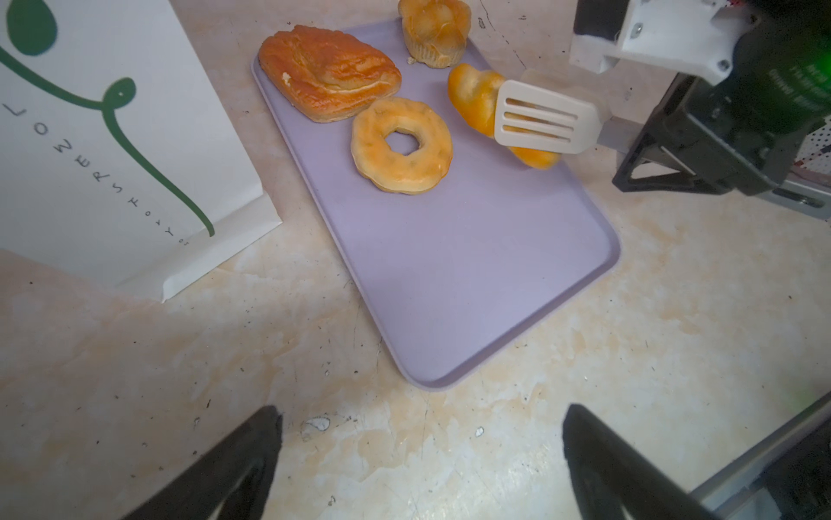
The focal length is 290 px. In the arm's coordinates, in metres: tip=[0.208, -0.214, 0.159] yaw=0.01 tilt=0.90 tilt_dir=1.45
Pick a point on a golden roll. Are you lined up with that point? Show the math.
Golden roll: at (476, 94)
Where the gripper would land, going straight down: (387, 409)
Gap right in the image ≈ 0.068 m
Gap up in the image ≈ 0.248 m
Image right, in the arm's axes = (cos(yaw), sin(yaw)) = (cos(0.01), sin(0.01)) = (1.000, 0.010)
Image up, in the arm's axes = (-sin(yaw), cos(yaw)) = (-0.010, 1.000)
Move = gap right * image right + gap up * image up = 0.068 * (1.000, 0.010) + 0.248 * (-0.010, 1.000) = (0.066, 0.249) m
Target = tip + move = (0.208, -0.214) + (0.066, 0.249) = (0.274, 0.035) m
Distance to move = sqrt(0.066^2 + 0.249^2) = 0.258 m
Lined up (within 0.02 m)? 0.258 >= 0.02, so no
